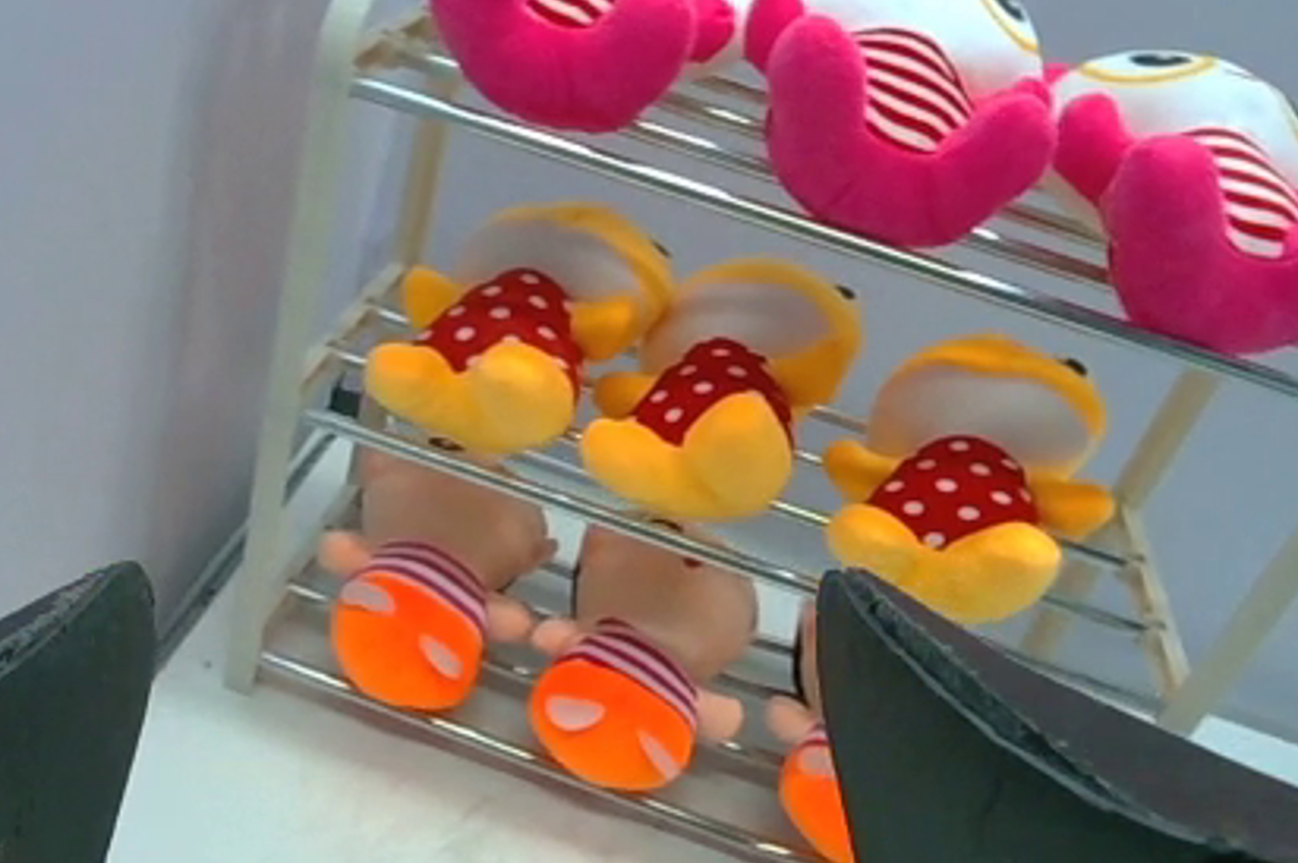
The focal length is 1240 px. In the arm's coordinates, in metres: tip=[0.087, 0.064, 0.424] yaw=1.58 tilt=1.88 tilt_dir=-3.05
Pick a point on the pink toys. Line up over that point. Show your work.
Pink toys: pixel (893, 105)
Spot straight below the gripper: below the image
Offset right in the image ≈ 0.144 m
Offset up in the image ≈ 0.353 m
Image right, in the arm's axes = (cos(yaw), sin(yaw)) = (cos(1.58), sin(1.58)) = (-0.009, 1.000)
Image up, in the arm's axes = (-sin(yaw), cos(yaw)) = (-1.000, -0.009)
Move = offset right × image right + offset up × image up = 0.144 × (-0.009, 1.000) + 0.353 × (-1.000, -0.009) = (-0.354, 0.141) m
New position = tip + move = (0.087, 0.064) + (-0.354, 0.141) = (-0.267, 0.205) m
Distance to move = √((-0.354)² + 0.141²) = 0.381 m
Lined up already (within 0.02 m)? 0.381 ≥ 0.02, so no
